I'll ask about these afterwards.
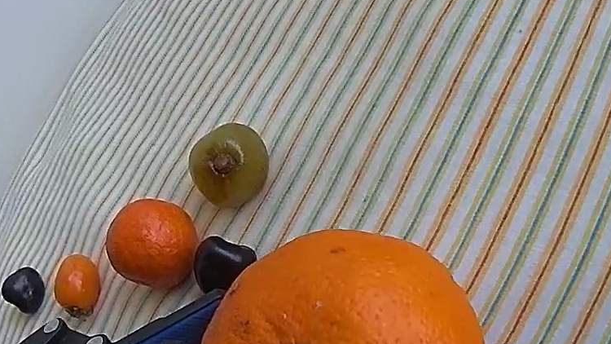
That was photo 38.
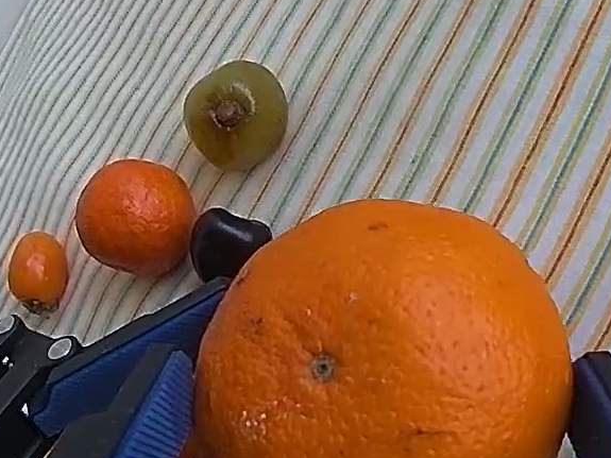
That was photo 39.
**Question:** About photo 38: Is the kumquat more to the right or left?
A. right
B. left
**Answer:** B

